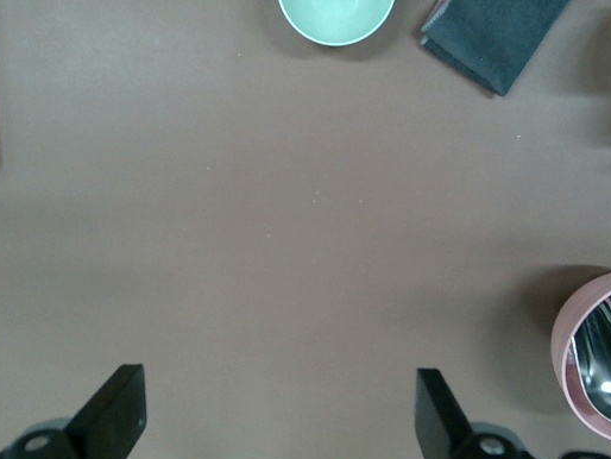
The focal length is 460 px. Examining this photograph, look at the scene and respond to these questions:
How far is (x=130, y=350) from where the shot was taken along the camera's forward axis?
603mm

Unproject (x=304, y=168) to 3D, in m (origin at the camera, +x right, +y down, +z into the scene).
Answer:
(-0.001, -0.072, 0.540)

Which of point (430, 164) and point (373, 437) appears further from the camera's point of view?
point (373, 437)

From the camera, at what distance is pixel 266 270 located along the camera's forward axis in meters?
0.57

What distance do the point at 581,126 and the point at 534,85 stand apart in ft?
0.24

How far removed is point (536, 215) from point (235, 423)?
464 mm

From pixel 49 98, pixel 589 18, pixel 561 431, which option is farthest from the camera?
pixel 561 431

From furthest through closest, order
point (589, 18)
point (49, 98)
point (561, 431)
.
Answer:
1. point (561, 431)
2. point (49, 98)
3. point (589, 18)

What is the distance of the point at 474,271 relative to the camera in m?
0.56

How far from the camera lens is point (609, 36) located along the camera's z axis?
1.608 feet

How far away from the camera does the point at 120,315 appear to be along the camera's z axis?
59.3cm

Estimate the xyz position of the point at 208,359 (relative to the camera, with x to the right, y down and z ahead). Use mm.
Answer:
(-124, 167, 600)

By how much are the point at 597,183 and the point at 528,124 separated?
0.361 ft

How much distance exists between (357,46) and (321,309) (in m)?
0.32

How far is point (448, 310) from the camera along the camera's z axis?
0.57m

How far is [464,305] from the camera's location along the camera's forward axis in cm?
56.8

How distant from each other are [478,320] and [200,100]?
1.407 feet

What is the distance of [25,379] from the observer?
0.62 m

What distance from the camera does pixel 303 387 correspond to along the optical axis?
60.3 centimetres

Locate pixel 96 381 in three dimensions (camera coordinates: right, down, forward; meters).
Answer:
(-0.274, 0.199, 0.615)

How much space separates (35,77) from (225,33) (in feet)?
0.75

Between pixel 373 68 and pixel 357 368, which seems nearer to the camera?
pixel 373 68
